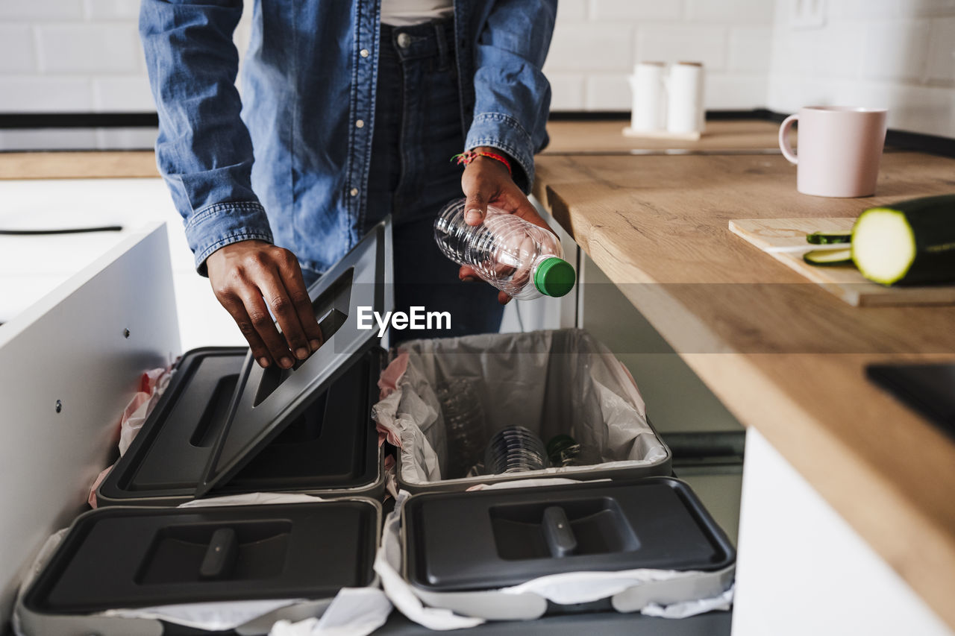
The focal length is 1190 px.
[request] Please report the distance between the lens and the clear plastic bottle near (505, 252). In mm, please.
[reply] roughly 1322 mm
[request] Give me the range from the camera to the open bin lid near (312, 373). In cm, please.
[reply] roughly 110.7 cm
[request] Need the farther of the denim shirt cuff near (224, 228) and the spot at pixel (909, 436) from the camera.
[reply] the denim shirt cuff near (224, 228)
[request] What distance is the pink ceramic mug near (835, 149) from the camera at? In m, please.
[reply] roughly 1.304 m
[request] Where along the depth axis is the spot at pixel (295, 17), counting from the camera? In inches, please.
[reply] roughly 57.1 in
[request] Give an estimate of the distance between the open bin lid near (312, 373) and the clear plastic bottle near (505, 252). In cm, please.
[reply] roughly 31.1 cm
